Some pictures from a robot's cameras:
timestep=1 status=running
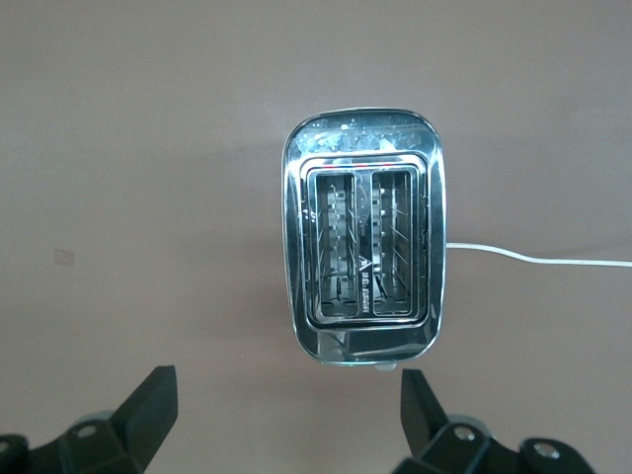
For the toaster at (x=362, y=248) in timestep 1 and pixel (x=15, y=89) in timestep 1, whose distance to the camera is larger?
pixel (x=15, y=89) in timestep 1

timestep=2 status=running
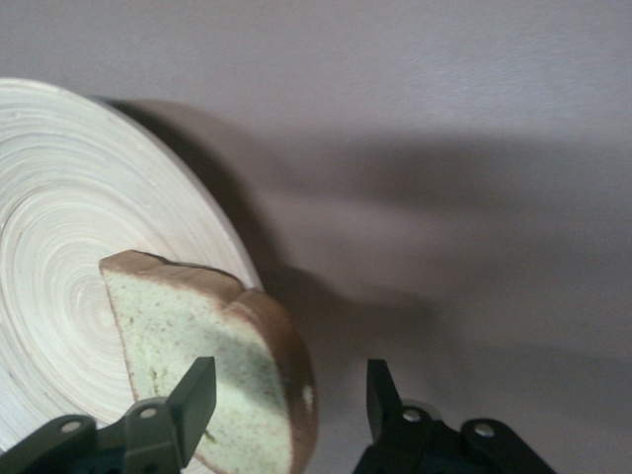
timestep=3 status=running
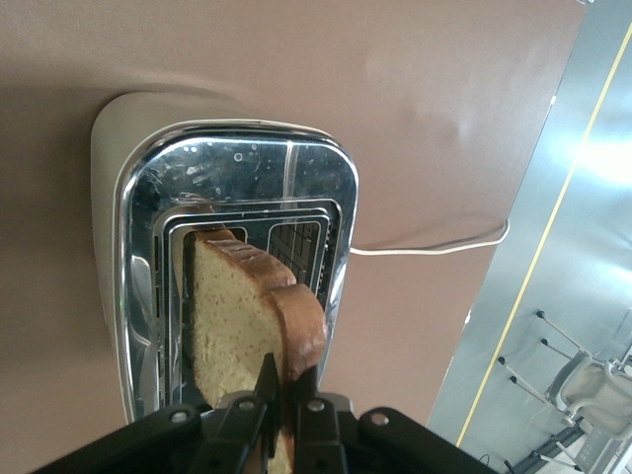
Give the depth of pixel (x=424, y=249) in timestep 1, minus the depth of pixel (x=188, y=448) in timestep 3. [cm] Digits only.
26.4

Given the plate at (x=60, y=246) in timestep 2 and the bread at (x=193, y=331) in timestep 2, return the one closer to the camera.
bread

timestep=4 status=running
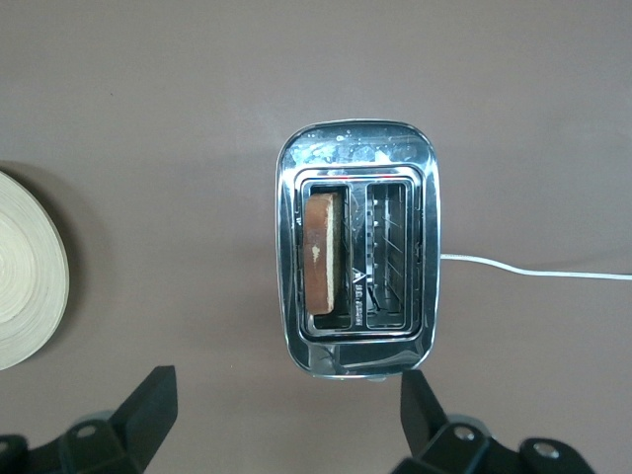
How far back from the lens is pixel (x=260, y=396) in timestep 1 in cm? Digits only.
58.9

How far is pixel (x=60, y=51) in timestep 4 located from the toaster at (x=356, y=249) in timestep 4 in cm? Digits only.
48.5

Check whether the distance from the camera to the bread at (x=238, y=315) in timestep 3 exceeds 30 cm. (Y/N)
N

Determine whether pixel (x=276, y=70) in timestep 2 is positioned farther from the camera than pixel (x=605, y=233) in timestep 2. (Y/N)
Y

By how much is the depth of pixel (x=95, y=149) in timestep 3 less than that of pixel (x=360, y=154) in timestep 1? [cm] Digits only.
6.1

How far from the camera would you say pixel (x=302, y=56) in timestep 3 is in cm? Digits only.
39.0

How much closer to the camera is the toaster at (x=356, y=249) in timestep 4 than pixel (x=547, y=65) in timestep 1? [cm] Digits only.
14.0

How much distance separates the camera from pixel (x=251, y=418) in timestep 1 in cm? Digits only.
59.5

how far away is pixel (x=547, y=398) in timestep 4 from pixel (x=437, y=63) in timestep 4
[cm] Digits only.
51.4

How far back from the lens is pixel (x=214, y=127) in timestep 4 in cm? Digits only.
52.0

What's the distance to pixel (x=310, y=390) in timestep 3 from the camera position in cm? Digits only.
12.9

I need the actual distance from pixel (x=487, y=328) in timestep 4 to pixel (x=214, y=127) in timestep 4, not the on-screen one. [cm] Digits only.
48.2

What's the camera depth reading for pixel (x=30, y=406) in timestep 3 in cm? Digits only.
38.0

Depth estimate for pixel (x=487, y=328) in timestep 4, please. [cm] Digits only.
55.7

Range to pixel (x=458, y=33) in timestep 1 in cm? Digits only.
50.0

